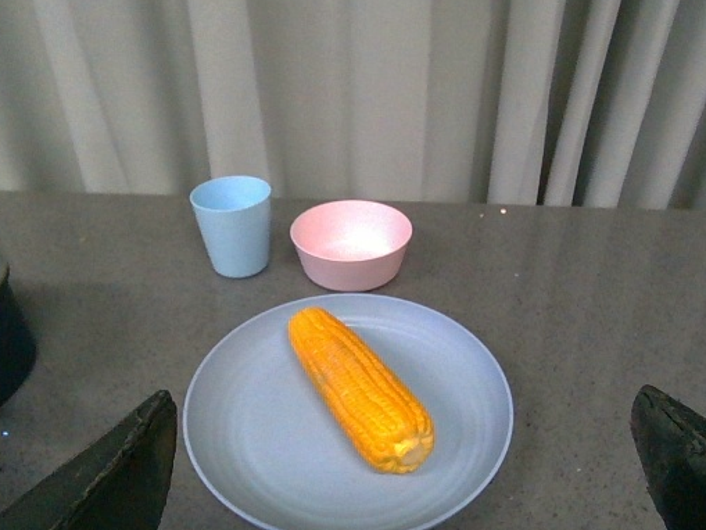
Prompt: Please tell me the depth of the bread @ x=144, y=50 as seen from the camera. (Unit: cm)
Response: not in frame

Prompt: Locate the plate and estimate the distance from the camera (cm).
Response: x=260, y=452, 37.0 centimeters

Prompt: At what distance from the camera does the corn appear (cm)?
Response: about 35.9 centimeters

